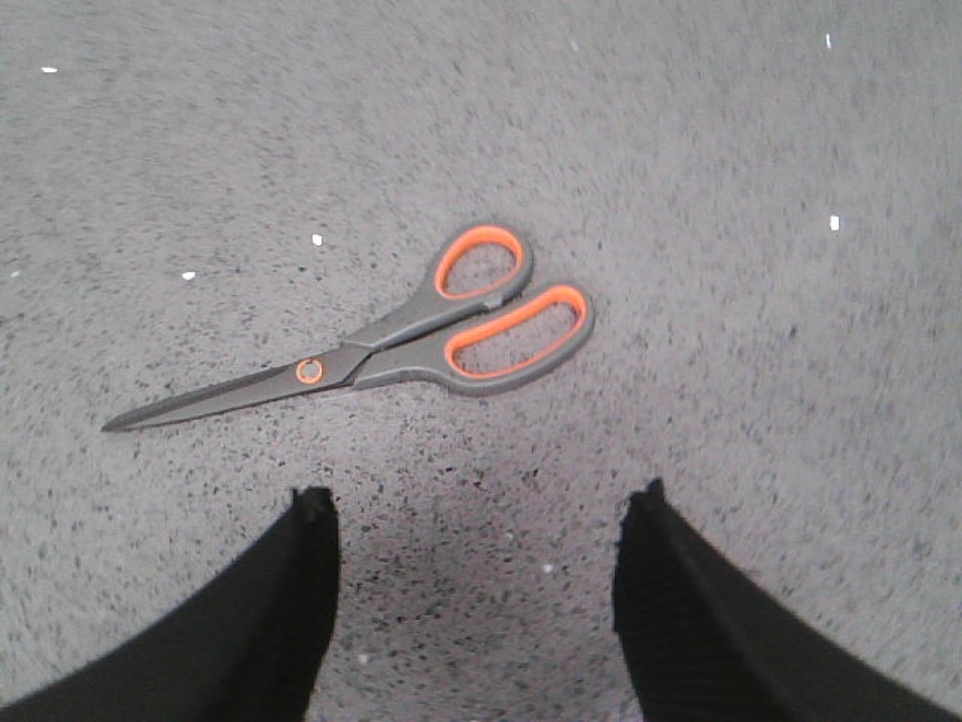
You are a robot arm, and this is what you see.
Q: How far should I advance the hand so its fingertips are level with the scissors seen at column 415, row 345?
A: Approx. 182mm.
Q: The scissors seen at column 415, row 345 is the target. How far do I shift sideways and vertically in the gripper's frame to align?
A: 24mm to the left, 39mm down.
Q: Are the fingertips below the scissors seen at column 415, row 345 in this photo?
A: Yes.
